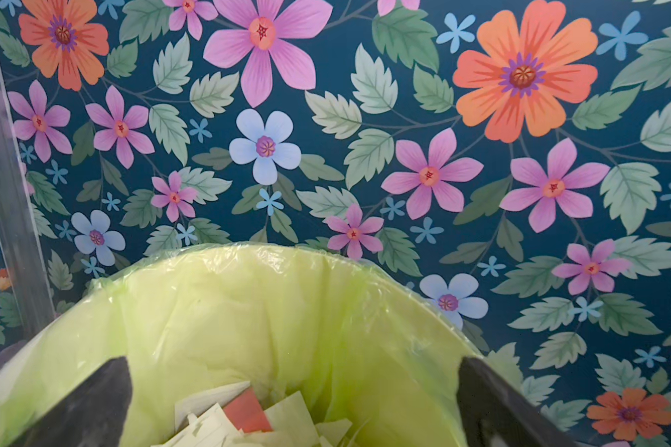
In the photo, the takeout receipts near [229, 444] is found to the left of the gripper.
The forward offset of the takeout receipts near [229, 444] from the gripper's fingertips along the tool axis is 9.2cm.
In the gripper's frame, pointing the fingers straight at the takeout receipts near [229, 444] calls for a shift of 5.6cm to the left and 20.9cm down.
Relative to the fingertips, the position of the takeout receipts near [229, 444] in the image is lower.
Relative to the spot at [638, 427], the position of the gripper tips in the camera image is higher.
